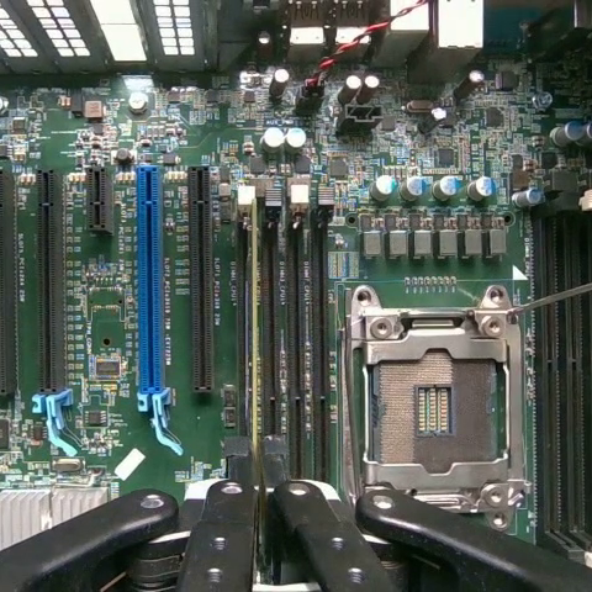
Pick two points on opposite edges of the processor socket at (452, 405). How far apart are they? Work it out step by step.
Physical size: about 7.7 cm
Edges: (343, 405), (523, 405)
Apparent size = 523 - 343 = 180 px
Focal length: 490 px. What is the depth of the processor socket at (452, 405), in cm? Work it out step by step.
Depth = focal length * physical size / apparent size = 490 * 7.7 / 180 = 21.0 cm
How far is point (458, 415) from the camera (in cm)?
20.3
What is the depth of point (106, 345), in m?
0.205
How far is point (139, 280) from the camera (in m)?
0.200
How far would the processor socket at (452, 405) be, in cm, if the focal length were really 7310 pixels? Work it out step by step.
Depth = focal length * physical size / apparent size = 7310 * 7.7 / 180 = 312.7 cm
